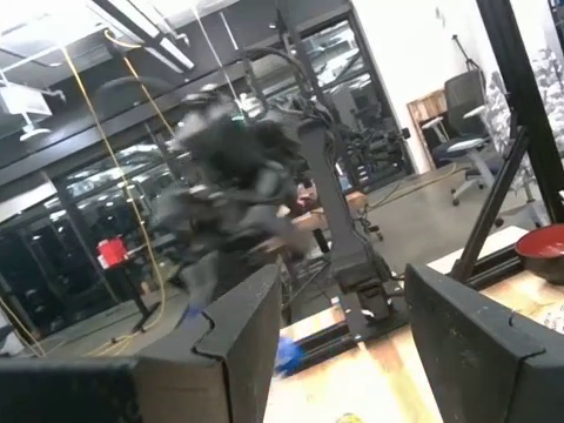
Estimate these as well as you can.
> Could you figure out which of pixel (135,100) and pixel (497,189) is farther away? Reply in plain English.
Pixel (135,100).
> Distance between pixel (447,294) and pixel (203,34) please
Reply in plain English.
That's roughly 473.8 cm.
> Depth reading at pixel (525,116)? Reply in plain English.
59.5 cm.
